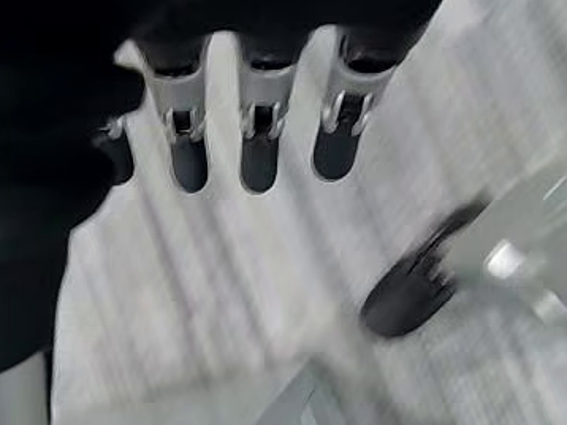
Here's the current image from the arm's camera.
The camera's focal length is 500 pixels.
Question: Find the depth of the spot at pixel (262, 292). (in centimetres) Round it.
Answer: Around 62 cm

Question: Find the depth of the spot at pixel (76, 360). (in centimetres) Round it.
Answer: Around 68 cm

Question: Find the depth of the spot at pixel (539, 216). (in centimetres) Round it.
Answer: Around 33 cm

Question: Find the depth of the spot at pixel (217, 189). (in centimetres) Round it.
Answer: Around 64 cm

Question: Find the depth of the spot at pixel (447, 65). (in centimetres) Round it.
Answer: Around 59 cm

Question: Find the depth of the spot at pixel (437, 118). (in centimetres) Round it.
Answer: Around 59 cm

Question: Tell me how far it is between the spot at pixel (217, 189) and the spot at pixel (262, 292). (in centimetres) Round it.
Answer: Around 14 cm

